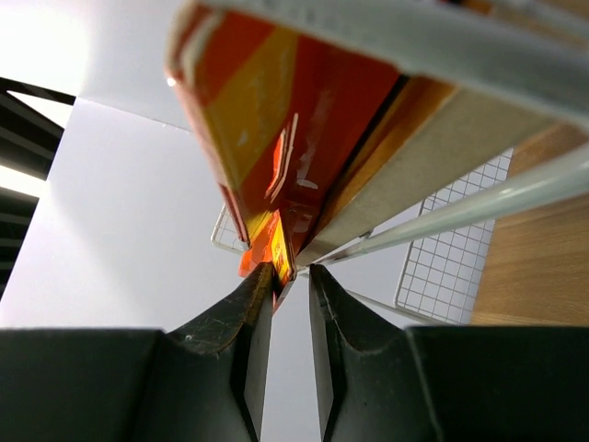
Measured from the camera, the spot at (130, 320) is 73.2 cm away.
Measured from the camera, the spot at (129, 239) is 74.8 cm away.
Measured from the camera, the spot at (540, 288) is 23.9 cm away.
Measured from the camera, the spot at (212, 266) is 74.5 cm away.
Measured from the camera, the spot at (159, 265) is 74.4 cm away.
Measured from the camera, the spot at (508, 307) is 26.7 cm away.
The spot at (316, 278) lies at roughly 12.2 cm from the camera.
